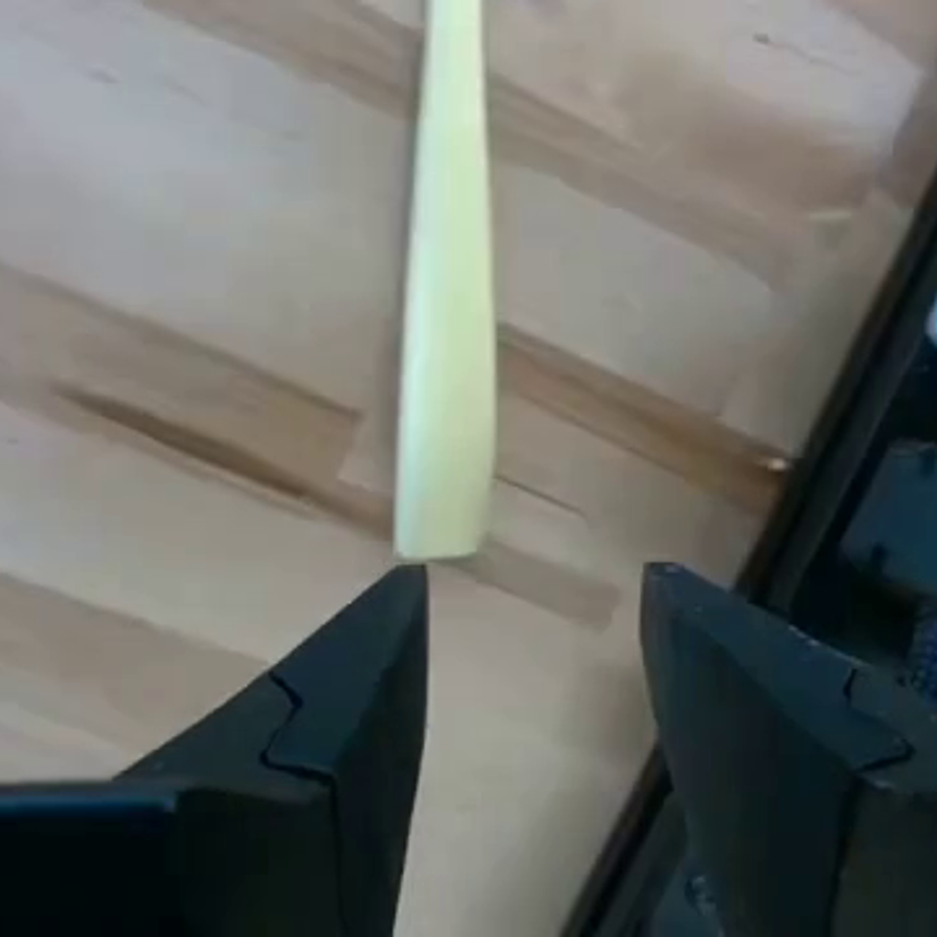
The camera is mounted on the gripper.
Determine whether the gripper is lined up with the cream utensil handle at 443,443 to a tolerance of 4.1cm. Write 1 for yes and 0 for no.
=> 1
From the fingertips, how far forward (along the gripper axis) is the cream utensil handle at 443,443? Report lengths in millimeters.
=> 70mm or so.
